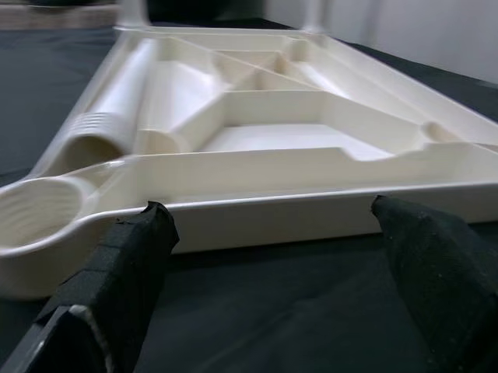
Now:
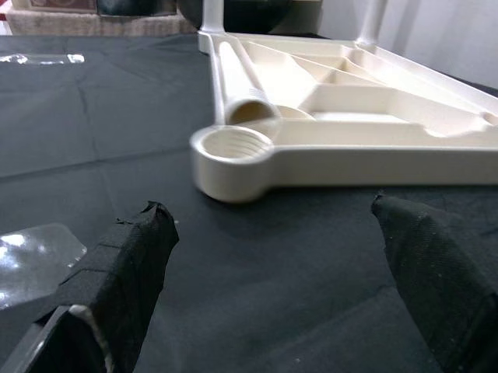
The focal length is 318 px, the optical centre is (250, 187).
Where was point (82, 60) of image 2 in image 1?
out of view
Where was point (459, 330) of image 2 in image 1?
on the gripper
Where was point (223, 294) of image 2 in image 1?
out of view
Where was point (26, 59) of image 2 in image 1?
out of view
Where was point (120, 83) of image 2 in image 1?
[43, 90]
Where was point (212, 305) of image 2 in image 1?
out of view
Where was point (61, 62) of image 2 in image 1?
out of view
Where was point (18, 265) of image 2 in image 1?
out of view
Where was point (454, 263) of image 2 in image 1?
on the gripper
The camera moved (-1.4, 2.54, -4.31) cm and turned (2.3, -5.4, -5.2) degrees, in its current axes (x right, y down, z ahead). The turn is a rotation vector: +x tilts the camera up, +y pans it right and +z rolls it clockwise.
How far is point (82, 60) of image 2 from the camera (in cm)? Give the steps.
Same point in image 1: out of view, so can't triangulate
Depth by eye: about 50.1 cm
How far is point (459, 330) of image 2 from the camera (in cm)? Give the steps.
Same point in image 1: it moves with the camera, so can't triangulate
Depth by eye: about 6.5 cm
